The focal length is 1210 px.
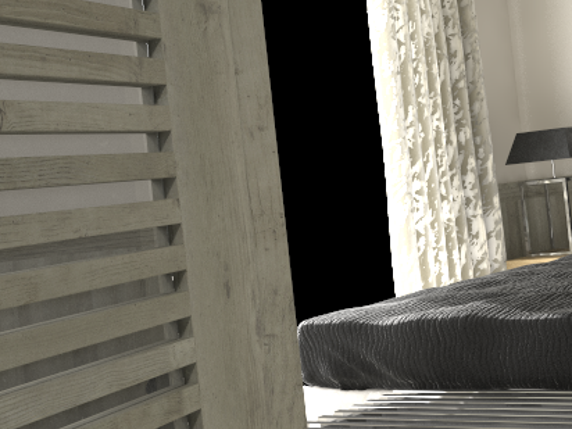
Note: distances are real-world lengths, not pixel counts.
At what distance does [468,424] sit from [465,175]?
328cm

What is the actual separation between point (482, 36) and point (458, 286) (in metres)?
2.61

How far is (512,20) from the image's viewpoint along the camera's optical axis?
23.2 ft

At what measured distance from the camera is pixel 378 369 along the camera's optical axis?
164 inches

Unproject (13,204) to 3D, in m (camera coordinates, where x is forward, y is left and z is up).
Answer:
(1.53, 0.30, 0.01)

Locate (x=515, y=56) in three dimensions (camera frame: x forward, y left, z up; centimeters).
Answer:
(710, -133, 93)

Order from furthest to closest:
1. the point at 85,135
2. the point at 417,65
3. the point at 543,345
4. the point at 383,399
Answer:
1. the point at 417,65
2. the point at 383,399
3. the point at 543,345
4. the point at 85,135

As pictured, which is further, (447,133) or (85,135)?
(447,133)

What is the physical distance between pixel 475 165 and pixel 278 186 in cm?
458

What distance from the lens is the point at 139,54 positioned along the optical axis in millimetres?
1793

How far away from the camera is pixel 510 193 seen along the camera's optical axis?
6994 millimetres

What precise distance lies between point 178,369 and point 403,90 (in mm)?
4573

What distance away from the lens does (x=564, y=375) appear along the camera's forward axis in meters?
3.64

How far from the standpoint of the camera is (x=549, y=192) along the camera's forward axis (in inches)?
267

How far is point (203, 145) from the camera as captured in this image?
6.19 ft

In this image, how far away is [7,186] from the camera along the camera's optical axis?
1491 millimetres

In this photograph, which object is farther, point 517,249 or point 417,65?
point 517,249

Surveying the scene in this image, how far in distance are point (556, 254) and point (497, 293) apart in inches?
87.7

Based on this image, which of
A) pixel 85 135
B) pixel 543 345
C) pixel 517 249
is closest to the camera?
pixel 85 135

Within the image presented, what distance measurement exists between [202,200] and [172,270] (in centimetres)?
13

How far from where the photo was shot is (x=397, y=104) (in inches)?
242

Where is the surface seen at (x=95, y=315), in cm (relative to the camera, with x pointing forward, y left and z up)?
(162, 22, -12)

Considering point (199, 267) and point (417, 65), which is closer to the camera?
point (199, 267)
